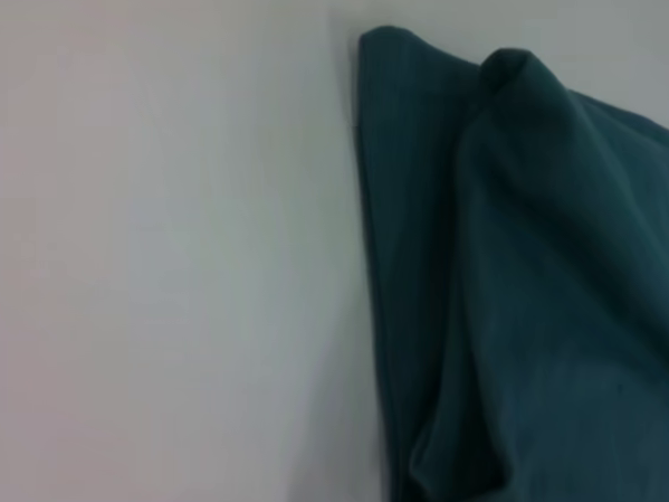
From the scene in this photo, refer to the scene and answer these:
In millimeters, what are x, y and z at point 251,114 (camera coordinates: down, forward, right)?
(-47, 234, -28)

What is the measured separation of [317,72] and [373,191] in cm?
4.9

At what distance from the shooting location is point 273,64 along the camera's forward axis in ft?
0.805

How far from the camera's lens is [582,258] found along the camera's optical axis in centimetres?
28.8

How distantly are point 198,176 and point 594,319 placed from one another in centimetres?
17.6

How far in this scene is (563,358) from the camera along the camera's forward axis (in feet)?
0.893

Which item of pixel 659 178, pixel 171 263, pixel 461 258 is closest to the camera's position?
pixel 171 263

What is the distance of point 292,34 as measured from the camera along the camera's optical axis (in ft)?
0.832

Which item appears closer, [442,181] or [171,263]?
[171,263]

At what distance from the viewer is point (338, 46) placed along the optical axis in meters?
0.264

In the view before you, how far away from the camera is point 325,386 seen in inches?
8.76

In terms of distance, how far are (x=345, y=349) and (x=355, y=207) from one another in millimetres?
52

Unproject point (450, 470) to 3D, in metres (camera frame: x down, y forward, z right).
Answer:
(0.077, 0.238, 0.041)

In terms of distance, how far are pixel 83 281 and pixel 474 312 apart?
140 mm

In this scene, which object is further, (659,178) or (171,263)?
(659,178)

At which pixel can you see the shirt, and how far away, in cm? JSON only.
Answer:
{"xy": [544, 308], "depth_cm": 27.6}

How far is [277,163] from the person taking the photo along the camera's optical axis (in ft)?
0.768

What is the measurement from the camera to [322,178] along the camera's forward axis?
0.242m
